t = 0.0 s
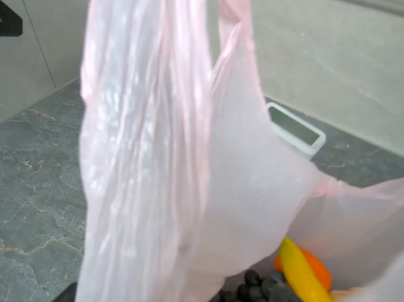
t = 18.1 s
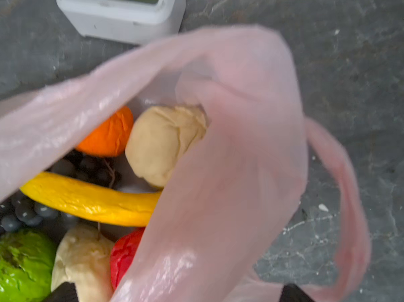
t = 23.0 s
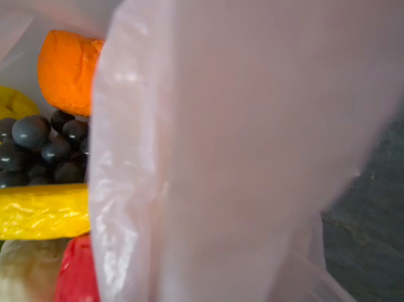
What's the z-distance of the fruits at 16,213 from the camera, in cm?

11.8

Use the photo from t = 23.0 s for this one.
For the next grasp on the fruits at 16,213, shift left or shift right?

left

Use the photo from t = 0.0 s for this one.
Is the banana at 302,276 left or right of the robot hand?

right

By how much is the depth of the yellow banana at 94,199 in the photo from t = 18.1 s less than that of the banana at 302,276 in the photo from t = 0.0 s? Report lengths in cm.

5.5

